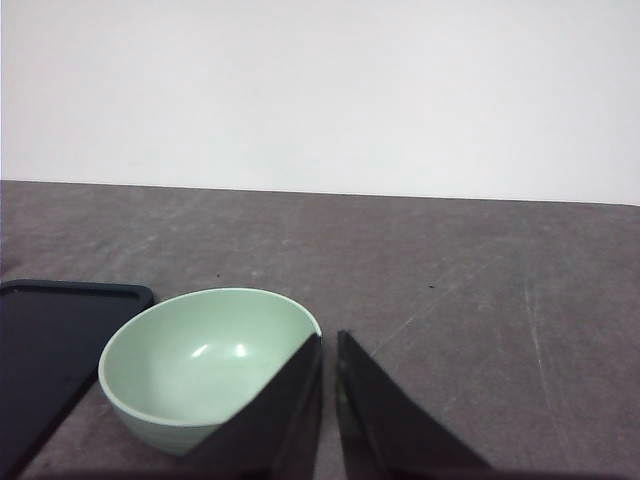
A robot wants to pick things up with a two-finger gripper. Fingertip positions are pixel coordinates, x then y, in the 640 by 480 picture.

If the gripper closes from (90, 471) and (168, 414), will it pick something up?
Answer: Yes

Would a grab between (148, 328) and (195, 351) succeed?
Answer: Yes

